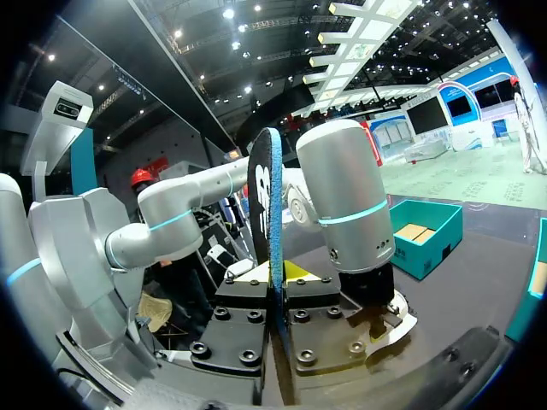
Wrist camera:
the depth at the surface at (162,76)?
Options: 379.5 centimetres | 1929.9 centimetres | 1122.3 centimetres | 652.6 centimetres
379.5 centimetres
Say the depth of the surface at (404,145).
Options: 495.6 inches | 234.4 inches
234.4 inches
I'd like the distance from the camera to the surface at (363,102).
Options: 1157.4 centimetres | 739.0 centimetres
739.0 centimetres
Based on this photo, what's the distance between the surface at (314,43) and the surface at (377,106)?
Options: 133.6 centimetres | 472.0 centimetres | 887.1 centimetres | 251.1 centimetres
472.0 centimetres
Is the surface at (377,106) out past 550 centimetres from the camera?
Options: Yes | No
Yes
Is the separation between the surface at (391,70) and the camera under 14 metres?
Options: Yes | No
Yes
